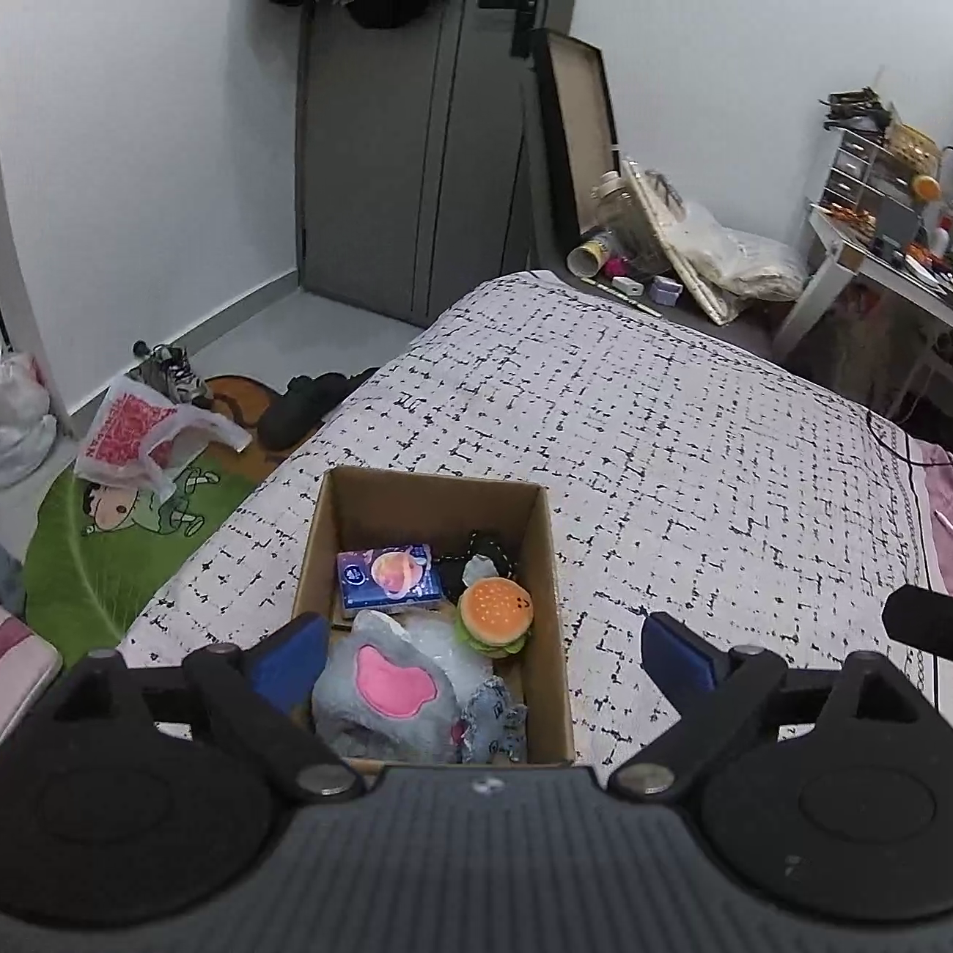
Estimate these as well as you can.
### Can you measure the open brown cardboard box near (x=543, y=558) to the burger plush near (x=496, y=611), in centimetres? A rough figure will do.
Estimated: 5 centimetres.

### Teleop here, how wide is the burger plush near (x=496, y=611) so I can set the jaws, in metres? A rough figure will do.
0.05 metres

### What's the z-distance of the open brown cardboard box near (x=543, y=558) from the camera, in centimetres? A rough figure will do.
Roughly 36 centimetres from the viewpoint.

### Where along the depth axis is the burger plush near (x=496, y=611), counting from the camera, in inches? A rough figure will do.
Close to 14 inches.

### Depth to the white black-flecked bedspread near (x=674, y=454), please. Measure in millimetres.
560 millimetres from the camera.

